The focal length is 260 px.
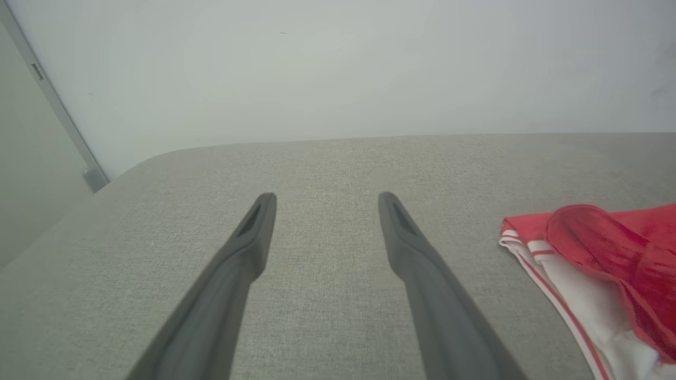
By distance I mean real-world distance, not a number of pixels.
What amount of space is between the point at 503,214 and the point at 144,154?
0.861 metres

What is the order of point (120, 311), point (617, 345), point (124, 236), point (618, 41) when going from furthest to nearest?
point (618, 41) → point (124, 236) → point (120, 311) → point (617, 345)

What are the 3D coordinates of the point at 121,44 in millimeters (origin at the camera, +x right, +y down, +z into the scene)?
(-488, -306, 557)

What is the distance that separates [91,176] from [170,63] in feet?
1.490

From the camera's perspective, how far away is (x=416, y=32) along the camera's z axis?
52.4 cm

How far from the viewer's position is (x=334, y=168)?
1.174ft

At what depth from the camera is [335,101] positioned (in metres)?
0.608

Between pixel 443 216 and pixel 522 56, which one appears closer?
pixel 443 216

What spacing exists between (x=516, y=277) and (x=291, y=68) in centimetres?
55.1

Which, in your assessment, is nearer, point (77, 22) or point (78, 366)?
point (78, 366)

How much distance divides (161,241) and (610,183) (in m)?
0.497

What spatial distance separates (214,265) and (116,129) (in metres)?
0.849

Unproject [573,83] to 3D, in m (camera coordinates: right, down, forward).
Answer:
(0.525, -0.216, 0.561)

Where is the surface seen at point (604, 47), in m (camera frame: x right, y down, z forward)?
(0.562, -0.280, 0.517)

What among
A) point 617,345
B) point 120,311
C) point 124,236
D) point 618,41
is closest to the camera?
point 617,345

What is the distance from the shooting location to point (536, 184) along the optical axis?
29.0cm

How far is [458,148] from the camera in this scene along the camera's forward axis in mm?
386

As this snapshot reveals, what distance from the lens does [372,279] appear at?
0.207 m

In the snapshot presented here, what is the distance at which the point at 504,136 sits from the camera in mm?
412

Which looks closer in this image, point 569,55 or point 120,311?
point 120,311

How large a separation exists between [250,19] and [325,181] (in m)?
0.418

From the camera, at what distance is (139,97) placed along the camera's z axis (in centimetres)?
62.6

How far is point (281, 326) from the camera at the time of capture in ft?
0.599
